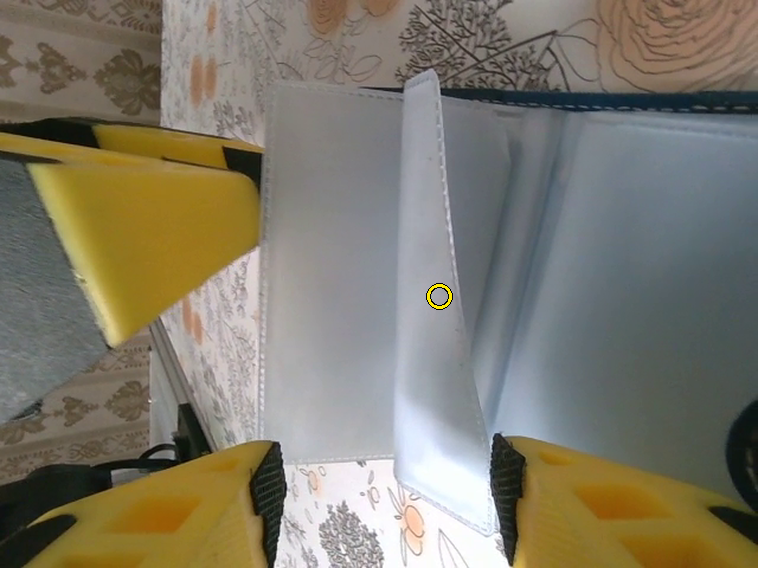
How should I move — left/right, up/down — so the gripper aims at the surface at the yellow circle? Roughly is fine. 0.01 m right; 0.03 m up
